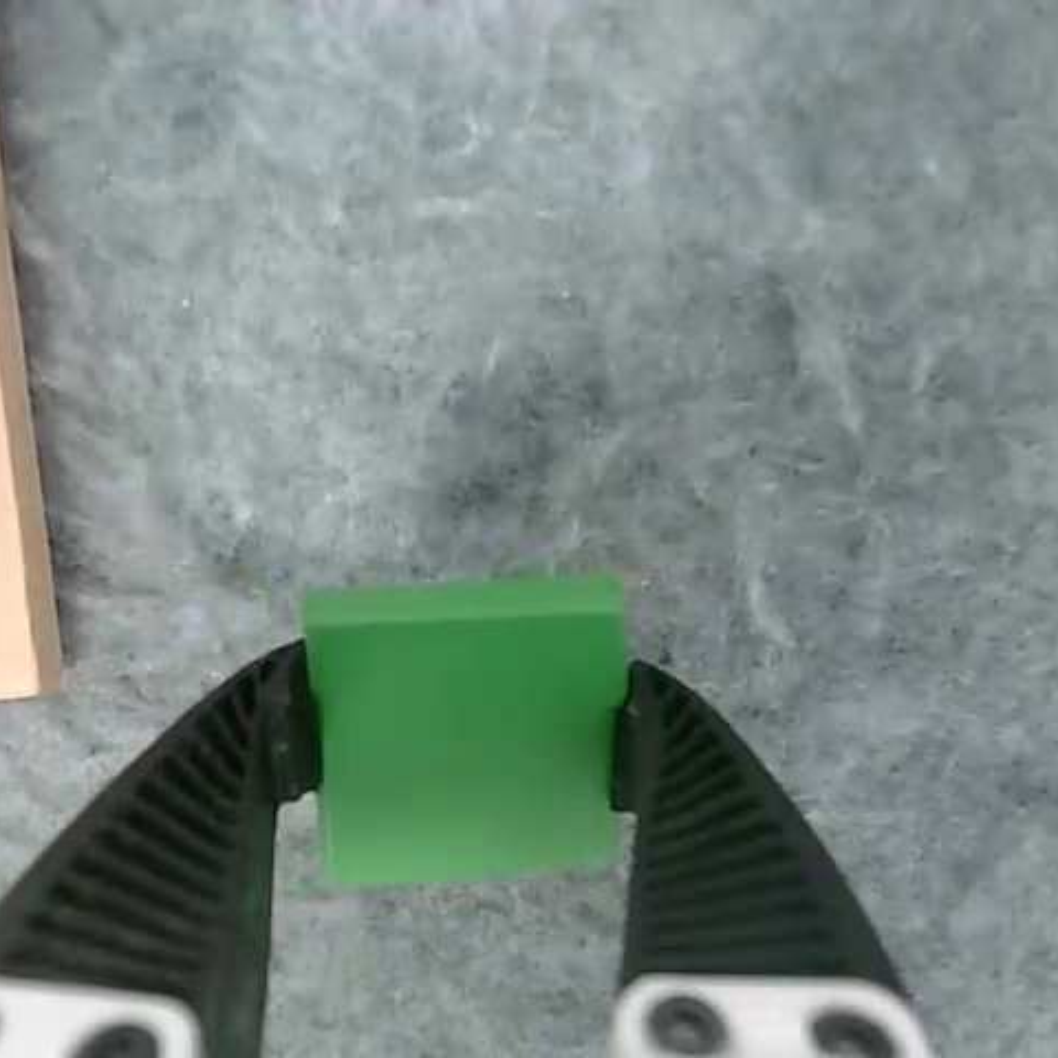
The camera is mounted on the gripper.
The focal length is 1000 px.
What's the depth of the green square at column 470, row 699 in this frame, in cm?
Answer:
12.4 centimeters
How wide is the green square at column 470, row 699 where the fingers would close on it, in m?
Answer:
0.036 meters
